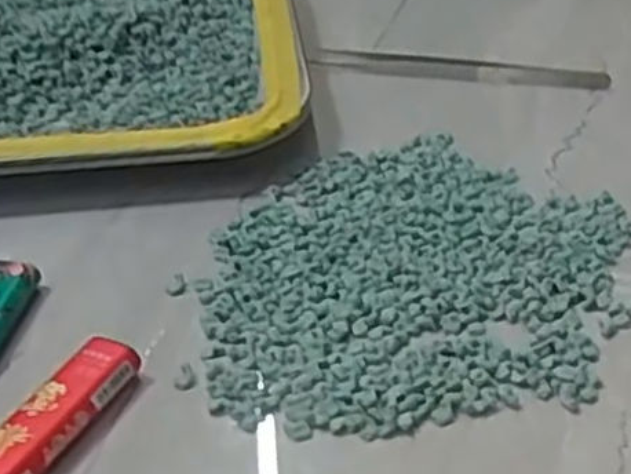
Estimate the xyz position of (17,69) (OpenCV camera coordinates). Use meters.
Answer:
(-0.128, -0.072, 0.436)

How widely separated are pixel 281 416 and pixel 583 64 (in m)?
0.25

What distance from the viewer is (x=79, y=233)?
36.3cm

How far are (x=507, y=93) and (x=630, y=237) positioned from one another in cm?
11.1

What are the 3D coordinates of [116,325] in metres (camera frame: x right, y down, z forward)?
(-0.064, 0.029, 0.322)

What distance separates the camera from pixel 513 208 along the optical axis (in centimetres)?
35.8

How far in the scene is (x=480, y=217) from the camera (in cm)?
35.4

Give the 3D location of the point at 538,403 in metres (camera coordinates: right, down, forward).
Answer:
(0.066, 0.049, 0.285)

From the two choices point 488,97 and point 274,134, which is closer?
point 274,134

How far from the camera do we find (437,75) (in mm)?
442

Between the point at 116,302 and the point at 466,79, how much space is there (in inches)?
7.81

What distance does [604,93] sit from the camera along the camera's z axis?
0.43m

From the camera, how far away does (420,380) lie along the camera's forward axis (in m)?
0.29

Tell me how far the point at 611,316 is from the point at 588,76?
6.43 inches

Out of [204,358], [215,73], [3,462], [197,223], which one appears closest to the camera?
[3,462]

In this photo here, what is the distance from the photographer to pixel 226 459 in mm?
277

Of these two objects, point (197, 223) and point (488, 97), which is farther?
point (488, 97)

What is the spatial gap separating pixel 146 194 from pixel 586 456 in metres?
0.19

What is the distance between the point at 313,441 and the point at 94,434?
2.43 inches

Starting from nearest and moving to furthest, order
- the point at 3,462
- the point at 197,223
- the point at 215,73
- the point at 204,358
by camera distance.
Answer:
the point at 3,462, the point at 204,358, the point at 197,223, the point at 215,73

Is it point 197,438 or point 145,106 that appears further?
point 145,106

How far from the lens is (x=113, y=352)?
29.4 centimetres

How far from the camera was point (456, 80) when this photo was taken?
440 millimetres
